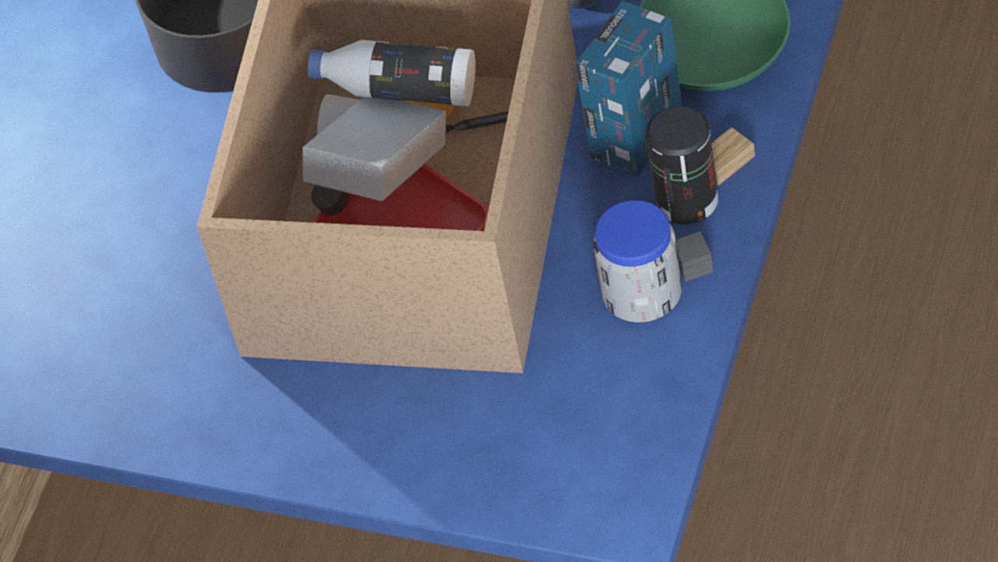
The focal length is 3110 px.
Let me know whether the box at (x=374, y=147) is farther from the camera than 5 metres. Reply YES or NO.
NO.
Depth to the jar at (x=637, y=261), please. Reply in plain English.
In this image, the depth of the jar at (x=637, y=261) is roughly 3.12 metres.
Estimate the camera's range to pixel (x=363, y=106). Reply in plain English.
From where the picture was taken, pixel (x=363, y=106) is about 3.26 metres away.
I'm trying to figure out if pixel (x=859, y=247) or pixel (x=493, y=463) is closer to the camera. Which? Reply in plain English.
From the camera's viewpoint, the closer of pixel (x=859, y=247) and pixel (x=493, y=463) is pixel (x=493, y=463).
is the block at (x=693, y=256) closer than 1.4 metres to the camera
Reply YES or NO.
NO.
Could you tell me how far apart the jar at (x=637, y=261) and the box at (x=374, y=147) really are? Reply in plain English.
The distance from the jar at (x=637, y=261) to the box at (x=374, y=147) is 0.30 metres.
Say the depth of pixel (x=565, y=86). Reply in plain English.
The depth at pixel (x=565, y=86) is 3.33 metres.
